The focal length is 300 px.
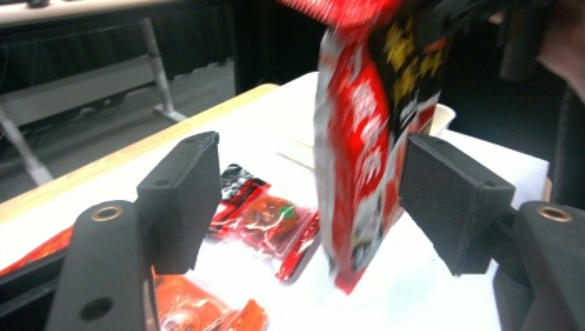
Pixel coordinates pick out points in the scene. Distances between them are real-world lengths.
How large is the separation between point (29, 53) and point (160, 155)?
1.72 m

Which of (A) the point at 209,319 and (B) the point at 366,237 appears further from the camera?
(A) the point at 209,319

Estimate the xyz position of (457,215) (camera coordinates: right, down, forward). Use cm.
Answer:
(4.4, 1.3, 8.0)

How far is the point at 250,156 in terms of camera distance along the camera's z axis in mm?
472

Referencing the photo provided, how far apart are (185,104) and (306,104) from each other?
5.900ft

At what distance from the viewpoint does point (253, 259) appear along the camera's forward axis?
1.053 ft

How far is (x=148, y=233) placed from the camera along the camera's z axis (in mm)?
73

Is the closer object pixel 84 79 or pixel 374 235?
pixel 374 235

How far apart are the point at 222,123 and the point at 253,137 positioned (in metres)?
0.08

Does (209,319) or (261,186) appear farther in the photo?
(261,186)

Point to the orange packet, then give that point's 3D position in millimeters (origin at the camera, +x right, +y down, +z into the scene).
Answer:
(266, 218), at (-29, 60, 340)

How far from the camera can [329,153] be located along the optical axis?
16.7cm

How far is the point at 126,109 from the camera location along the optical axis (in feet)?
6.75

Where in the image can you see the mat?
[414,295]

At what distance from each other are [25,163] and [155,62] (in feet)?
2.70

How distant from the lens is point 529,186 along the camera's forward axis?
0.42 meters

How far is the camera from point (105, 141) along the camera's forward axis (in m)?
1.74

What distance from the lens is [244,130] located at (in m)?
0.54

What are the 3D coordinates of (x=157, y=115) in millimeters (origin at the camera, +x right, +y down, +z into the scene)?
(-896, -339, 1991)

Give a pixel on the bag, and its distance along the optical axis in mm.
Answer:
(373,138), 161 mm
